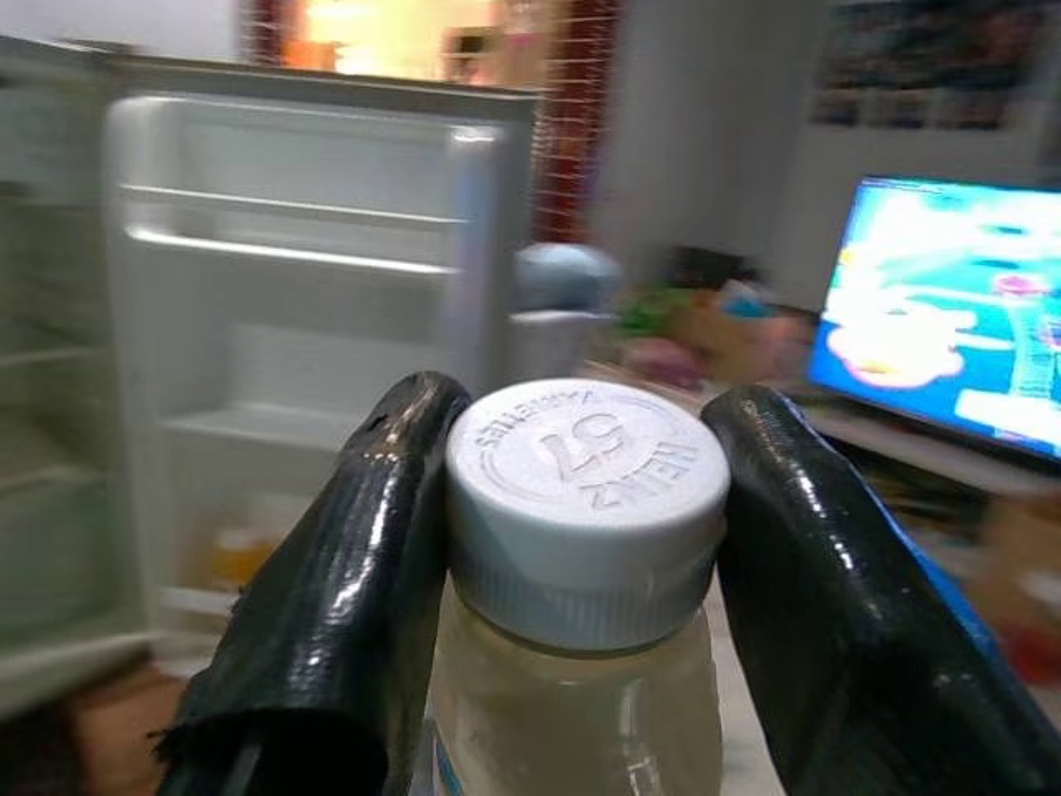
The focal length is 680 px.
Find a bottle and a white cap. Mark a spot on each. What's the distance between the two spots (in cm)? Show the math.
Bottle: at (572, 687), depth ≈ 8.3 cm
White cap: at (591, 485), depth ≈ 7.7 cm
Offset across the image ≈ 2.6 cm
Depth offset = 8.3 - 7.7 = 0.6 cm
Straight-line distance = √(offset across the image² + depth offset²) = √(2.6² + 0.6²) = 2.7 cm
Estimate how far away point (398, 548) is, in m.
0.064
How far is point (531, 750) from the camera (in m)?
0.088
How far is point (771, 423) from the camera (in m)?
0.081
